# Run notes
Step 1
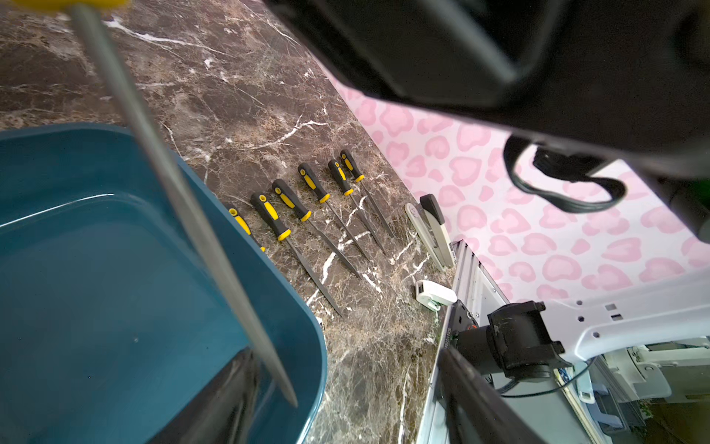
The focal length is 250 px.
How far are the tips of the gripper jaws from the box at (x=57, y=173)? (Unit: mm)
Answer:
roughly 213 mm
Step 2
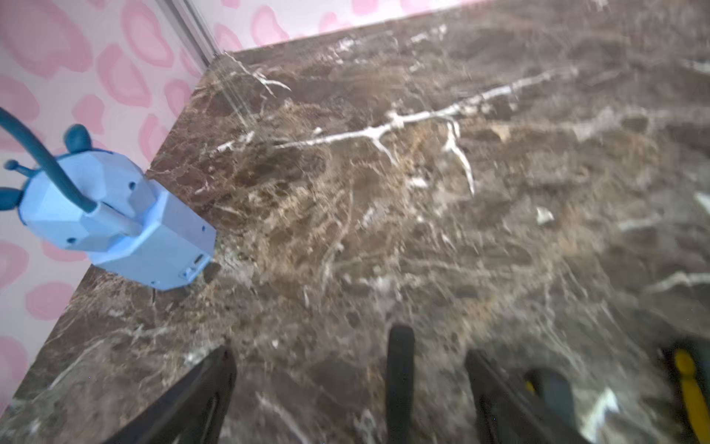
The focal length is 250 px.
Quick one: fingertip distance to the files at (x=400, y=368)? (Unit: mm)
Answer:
roughly 57 mm
